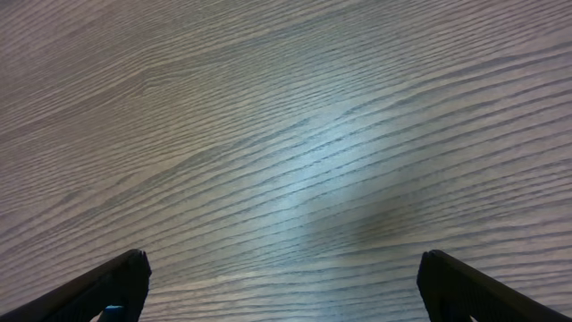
farther from viewpoint the spot at pixel (242, 277) vs the spot at pixel (95, 98): the spot at pixel (95, 98)
the spot at pixel (435, 158) camera range: 23.6 cm
the spot at pixel (96, 72) observed depth: 31.8 cm
depth reading for the spot at pixel (391, 161): 24.4 cm
sensor-to-spot at pixel (428, 203) distance: 23.6 cm
distance camera to the spot at pixel (88, 21): 32.5 cm
